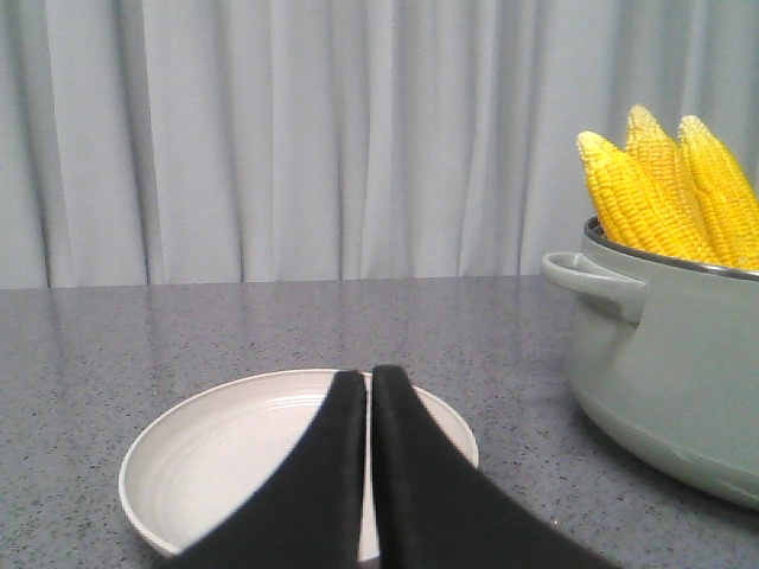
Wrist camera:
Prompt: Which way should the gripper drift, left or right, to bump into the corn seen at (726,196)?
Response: right

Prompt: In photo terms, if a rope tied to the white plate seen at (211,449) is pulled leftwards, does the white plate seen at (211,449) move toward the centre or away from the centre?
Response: away from the centre

